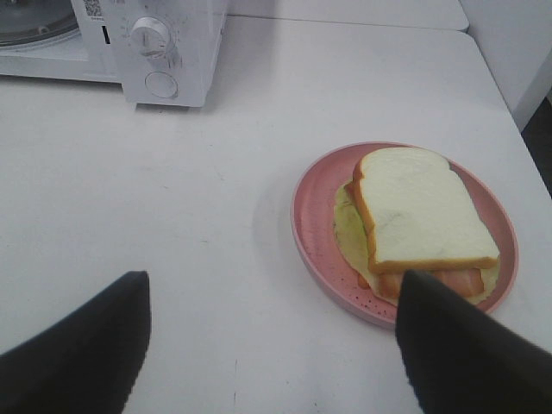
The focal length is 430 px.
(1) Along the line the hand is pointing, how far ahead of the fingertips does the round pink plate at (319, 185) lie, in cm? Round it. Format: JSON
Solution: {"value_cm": 32}
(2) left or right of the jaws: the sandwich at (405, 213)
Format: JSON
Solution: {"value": "right"}
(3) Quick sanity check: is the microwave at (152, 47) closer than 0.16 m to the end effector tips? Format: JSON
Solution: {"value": false}
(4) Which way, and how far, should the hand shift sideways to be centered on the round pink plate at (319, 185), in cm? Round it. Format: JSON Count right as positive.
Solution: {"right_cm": 5}
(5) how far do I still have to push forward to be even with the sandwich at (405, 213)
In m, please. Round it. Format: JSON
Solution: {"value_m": 0.25}
